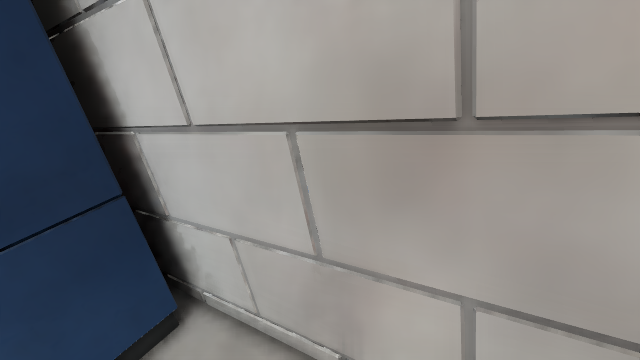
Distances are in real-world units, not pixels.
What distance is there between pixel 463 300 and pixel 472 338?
56 mm

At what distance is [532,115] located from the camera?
0.245 metres

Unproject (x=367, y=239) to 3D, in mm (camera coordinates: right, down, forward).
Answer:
(58, 73, 398)

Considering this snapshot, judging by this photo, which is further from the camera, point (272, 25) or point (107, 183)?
point (107, 183)

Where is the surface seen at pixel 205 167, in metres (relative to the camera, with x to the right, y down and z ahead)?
(-0.189, -0.021, 0.534)

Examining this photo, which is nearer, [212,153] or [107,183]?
[212,153]

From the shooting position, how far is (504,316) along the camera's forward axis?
0.337 metres

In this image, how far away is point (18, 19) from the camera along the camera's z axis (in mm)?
481

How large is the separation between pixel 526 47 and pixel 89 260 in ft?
2.315

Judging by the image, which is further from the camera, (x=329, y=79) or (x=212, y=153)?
(x=212, y=153)

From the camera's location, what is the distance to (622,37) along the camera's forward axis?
0.201 m

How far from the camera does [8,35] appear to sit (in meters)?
0.474

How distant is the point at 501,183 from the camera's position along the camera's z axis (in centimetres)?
28.0

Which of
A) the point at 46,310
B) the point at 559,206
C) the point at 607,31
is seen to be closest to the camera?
the point at 607,31

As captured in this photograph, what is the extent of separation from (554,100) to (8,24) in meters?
0.691

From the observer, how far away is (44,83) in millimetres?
512

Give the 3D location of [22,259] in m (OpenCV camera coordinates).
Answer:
(-0.467, 0.125, 0.508)

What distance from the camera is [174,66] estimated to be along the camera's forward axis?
463 mm

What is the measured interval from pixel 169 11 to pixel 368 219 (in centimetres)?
36.8

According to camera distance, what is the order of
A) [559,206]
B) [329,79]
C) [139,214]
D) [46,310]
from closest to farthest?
[559,206] → [329,79] → [46,310] → [139,214]

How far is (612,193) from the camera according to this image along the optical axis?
0.239 metres

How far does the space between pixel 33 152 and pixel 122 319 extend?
1.146ft

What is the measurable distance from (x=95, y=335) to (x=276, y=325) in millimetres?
333
